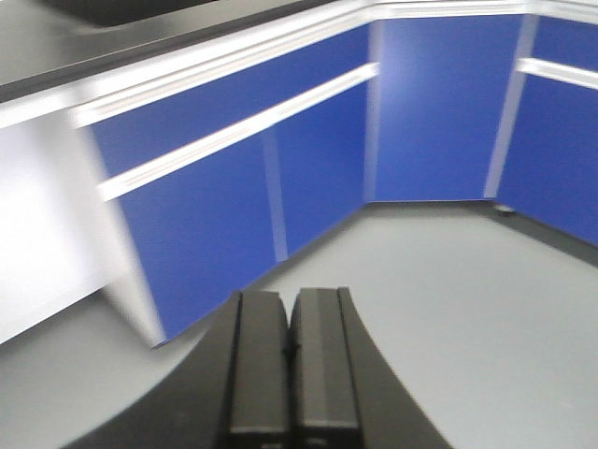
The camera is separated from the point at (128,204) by 0.9 metres.
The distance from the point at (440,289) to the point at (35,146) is 1.1 metres.
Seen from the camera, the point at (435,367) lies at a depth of 1.1 metres.
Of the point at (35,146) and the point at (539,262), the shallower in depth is the point at (35,146).
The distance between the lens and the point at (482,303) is 1.2 metres.
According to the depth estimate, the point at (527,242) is 1.4 metres from the camera.
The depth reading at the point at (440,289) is 1.3 metres.
